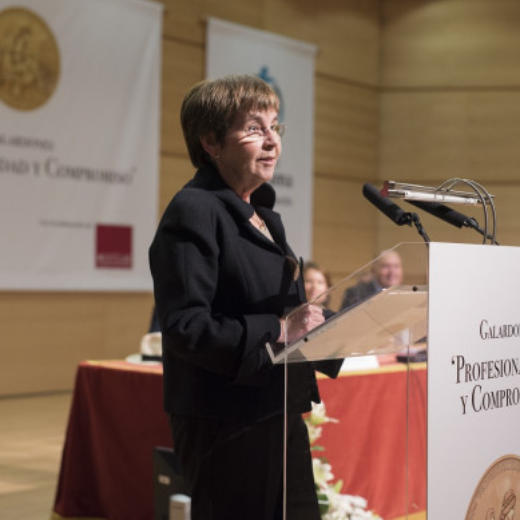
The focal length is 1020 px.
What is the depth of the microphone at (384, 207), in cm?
202.5
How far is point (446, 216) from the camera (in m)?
2.211
